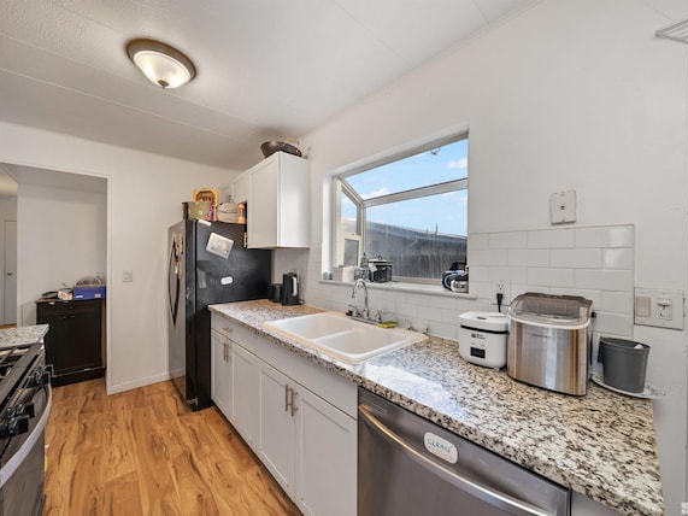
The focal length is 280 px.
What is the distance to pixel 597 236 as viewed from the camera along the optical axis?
3.36 ft

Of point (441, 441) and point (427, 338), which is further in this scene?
point (427, 338)

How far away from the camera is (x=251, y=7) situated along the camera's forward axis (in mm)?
1221

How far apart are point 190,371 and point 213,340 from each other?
1.26 ft

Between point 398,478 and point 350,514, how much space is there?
385 mm

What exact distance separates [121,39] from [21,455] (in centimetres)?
178

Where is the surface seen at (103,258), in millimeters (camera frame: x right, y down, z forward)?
(-2919, 6, 3357)

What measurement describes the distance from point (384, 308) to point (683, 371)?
1206mm

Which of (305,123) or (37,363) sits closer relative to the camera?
(37,363)

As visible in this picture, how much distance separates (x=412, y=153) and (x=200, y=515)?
234 cm

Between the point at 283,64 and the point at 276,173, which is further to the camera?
the point at 276,173

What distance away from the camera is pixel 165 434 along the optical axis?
2038mm

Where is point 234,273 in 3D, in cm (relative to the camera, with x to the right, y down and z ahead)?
(-100, 14, 252)

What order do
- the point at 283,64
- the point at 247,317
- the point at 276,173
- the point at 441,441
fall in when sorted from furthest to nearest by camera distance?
the point at 276,173 → the point at 247,317 → the point at 283,64 → the point at 441,441

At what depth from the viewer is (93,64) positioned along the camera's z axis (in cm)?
156

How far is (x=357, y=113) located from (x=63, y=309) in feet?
11.1

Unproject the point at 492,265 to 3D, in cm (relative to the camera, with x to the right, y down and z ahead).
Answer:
(70, 4, 130)

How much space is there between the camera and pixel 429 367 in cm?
107

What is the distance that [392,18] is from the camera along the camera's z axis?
4.21 feet

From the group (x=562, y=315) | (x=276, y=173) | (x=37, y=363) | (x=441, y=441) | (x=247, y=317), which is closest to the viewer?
(x=441, y=441)

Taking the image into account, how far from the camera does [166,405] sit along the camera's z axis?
2.45m

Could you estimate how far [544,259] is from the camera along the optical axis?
45.0 inches

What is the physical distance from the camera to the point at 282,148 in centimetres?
230
